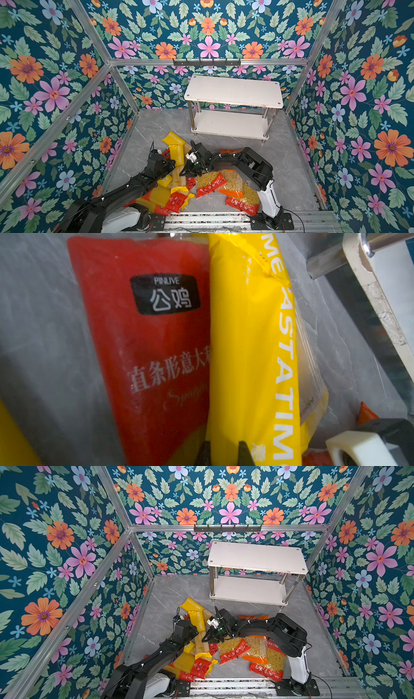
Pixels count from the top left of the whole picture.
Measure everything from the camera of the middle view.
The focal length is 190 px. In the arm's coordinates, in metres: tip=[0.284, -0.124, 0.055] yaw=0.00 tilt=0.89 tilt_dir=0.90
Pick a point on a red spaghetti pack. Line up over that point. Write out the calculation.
Red spaghetti pack: pixel (146, 348)
Going straight down, the gripper lands at: (186, 431)
Gap right in the picture ≈ -0.039 m
Gap up in the picture ≈ 0.047 m
Picture right, in the arm's axes = (cos(yaw), sin(yaw)) = (cos(0.00), sin(0.00)) = (1.000, 0.000)
Picture up, in the arm's axes = (-sin(yaw), cos(yaw)) = (0.000, 1.000)
Move = gap right × picture right + gap up × picture up = -0.039 × (1.000, 0.000) + 0.047 × (0.000, 1.000) = (-0.039, 0.047) m
Target = tip + move = (0.284, -0.124) + (-0.039, 0.047) = (0.245, -0.077) m
Distance to move = √((-0.039)² + 0.047²) = 0.061 m
Lined up before the move (within 0.02 m)? 0.061 ≥ 0.02, so no
